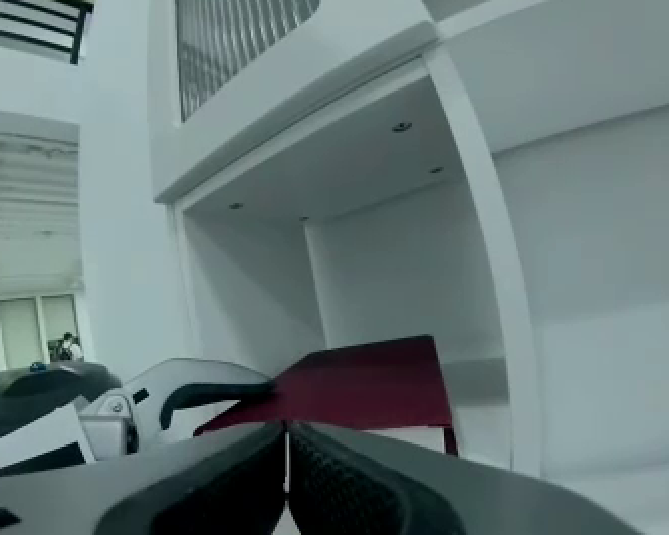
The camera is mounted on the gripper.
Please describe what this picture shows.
The picture shows a close, upward view past dark gripper fingers toward a dark red, flat-sided object and a grey and black mechanical part, with a white shelving unit with recessed compartments behind them.
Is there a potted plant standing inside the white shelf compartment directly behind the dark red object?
No, there is not.
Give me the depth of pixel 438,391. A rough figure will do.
17 cm.
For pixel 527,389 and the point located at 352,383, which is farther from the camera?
It would be the point located at 352,383.
